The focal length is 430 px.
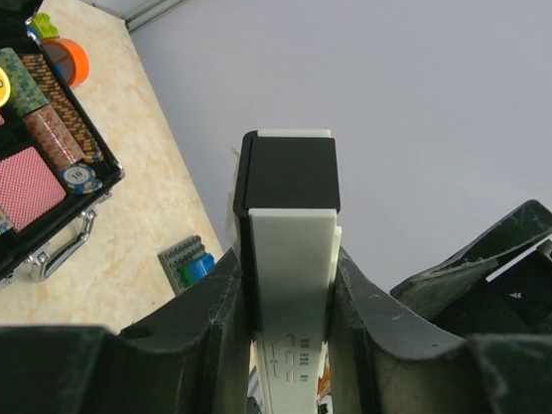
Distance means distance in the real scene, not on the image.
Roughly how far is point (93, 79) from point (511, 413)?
738 mm

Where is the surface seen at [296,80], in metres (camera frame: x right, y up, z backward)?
(0.040, 0.247, -0.836)

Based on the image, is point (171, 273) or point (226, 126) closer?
point (171, 273)

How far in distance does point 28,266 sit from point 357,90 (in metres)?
0.617

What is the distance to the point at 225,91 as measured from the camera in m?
0.876

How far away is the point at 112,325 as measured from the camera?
1.681 ft

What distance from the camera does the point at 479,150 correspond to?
2.519 feet

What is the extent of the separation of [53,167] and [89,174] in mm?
43

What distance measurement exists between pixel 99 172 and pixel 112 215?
0.073 meters

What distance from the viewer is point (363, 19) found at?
78.7 cm

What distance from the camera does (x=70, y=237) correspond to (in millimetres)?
499

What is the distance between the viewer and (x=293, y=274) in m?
0.105

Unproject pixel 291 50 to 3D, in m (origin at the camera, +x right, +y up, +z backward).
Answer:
(0.030, 0.306, -0.829)

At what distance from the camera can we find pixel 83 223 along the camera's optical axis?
509 mm

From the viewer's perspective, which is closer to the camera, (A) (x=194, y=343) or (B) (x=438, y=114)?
(A) (x=194, y=343)

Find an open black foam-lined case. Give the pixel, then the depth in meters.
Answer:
[10, 247], 0.392 meters

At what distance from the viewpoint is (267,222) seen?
92mm

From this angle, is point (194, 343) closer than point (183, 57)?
Yes
